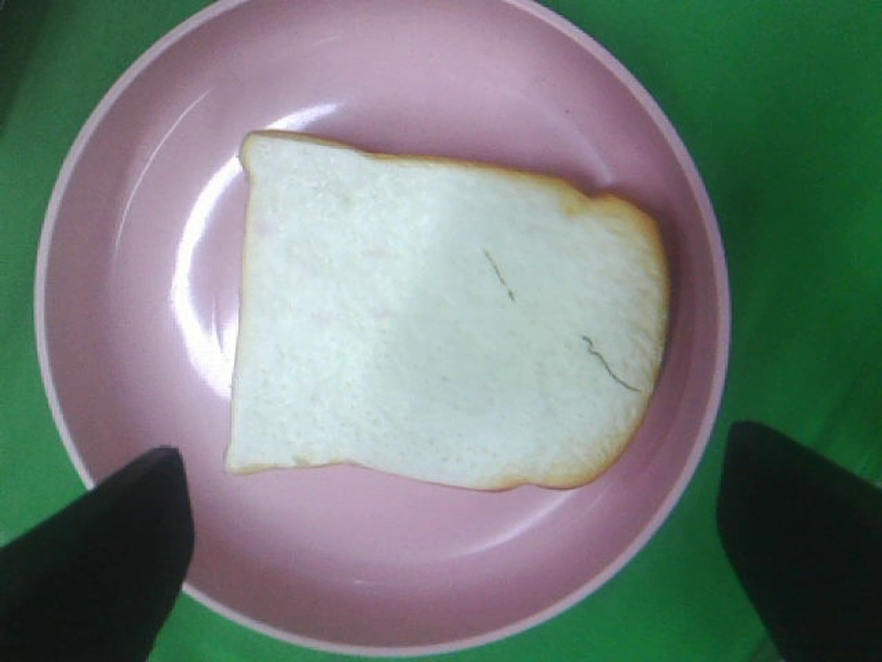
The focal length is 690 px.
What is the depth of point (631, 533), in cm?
21.3
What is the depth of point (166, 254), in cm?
23.2
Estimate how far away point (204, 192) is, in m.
0.23
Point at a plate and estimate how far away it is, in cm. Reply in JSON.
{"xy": [350, 559], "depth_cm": 23.8}
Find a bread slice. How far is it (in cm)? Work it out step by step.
Pixel: (455, 320)
Opposite edges: (241, 301), (664, 329)
Size in the image = √((664 − 241)² + (329 − 301)²) = 424 px
Actual size ≈ 12.9 cm
Distance from the camera = focal length × actual size ÷ size in the image = 690 × 12.9 ÷ 424 = 21.0 cm
